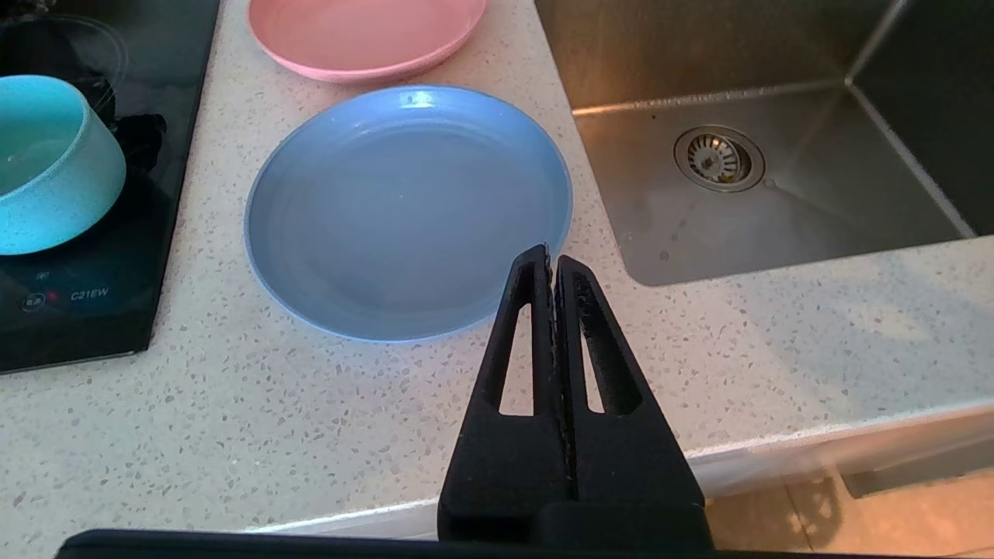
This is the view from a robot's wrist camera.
With the pink plate near (346, 41) as the goal, is the required motion of the black hob near (126, 47) to the left or to the right in the image?
right
Direction check: does moving the light-blue plate near (412, 187) to the black hob near (126, 47) mean going left or right in the image?
left
On screen, is the black hob near (126, 47) positioned down or up compared with the light-blue plate near (412, 187)?
up
Is the width of the light-blue plate near (412, 187) smaller than 0.5 m? Write 1 for yes and 0 for no.
1
Which way, up or down in the image, would the light-blue plate near (412, 187) have to slide to end up at the pink plate near (346, 41)?
up
